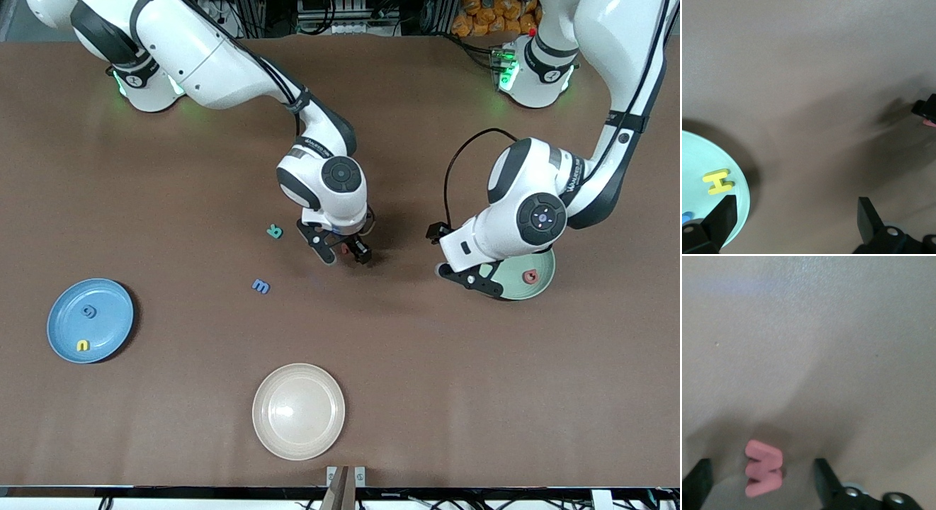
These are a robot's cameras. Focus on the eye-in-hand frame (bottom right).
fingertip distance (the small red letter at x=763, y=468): 0.027 metres
